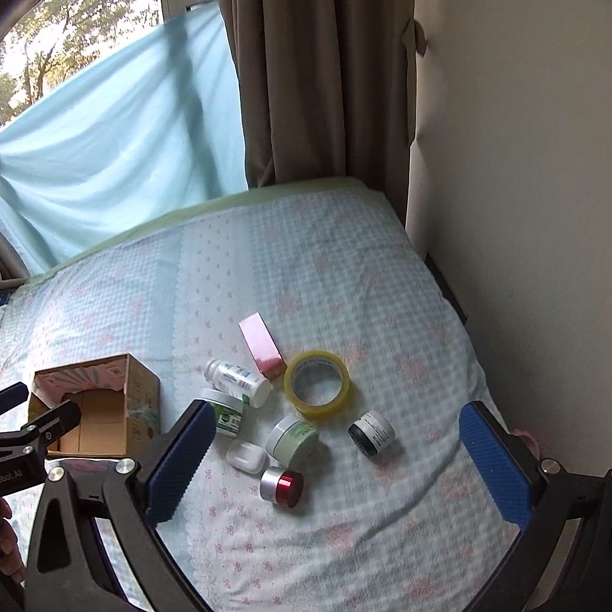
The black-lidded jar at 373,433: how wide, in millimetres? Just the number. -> 51
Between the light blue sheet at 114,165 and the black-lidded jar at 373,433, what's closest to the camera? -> black-lidded jar
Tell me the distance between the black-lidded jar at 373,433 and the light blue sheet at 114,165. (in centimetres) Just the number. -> 112.0
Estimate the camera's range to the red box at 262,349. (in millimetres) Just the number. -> 433
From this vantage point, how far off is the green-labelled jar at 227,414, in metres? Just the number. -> 0.365
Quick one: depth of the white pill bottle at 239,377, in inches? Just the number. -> 15.8
